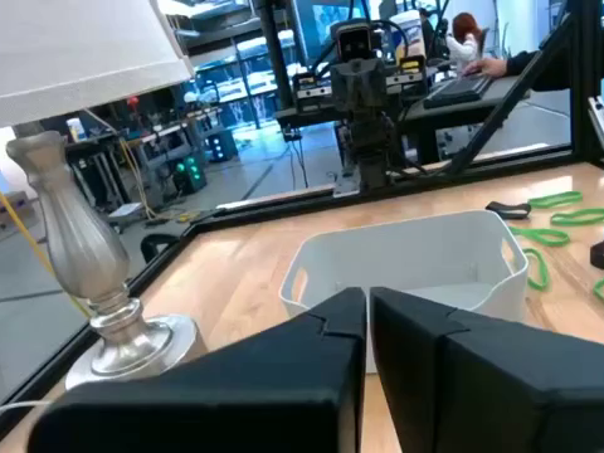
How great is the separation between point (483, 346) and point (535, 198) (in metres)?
0.622

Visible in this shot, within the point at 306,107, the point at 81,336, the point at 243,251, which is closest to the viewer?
the point at 81,336

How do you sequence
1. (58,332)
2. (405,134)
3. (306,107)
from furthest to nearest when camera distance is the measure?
(58,332)
(405,134)
(306,107)

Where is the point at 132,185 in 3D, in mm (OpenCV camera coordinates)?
(-1770, -429, 4372)

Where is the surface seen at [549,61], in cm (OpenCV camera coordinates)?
(39.8, -26.7, 63.2)

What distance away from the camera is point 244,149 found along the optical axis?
4.964 m

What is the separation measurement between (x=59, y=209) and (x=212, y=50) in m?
4.839

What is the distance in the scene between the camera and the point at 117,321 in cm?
38.0

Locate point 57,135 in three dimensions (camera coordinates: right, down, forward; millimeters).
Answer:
(-198, -74, 340)

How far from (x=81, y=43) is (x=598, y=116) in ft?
2.328

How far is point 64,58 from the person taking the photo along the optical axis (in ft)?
0.787

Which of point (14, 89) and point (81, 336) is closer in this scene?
point (14, 89)

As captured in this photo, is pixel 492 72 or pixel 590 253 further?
pixel 492 72

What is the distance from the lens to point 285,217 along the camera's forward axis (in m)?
0.787

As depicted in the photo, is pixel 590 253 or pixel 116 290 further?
pixel 590 253

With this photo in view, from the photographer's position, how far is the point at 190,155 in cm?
446.6

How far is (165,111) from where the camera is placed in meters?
4.502

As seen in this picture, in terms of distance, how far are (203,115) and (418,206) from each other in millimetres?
4272

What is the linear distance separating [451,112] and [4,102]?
3.601 ft

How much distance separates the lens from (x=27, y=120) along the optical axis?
0.744 ft

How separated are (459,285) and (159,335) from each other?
31.1 cm

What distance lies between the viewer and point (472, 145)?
0.706 meters

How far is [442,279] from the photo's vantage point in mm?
426
